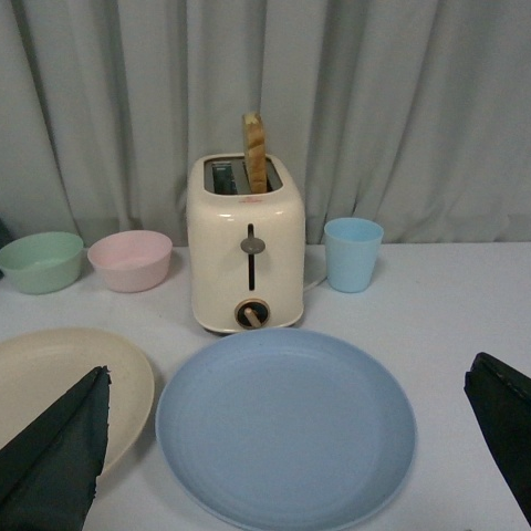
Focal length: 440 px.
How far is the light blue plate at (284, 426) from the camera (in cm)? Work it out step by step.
True span: about 21.8 cm
Edges: (156, 429), (416, 429)
Span in the image = 416 - 156 = 260 px
Depth = focal length * true span / span in the image = 440 * 21.8 / 260 = 36.9 cm
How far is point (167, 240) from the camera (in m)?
0.656
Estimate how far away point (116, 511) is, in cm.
34.6
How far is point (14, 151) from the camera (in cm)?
61.8
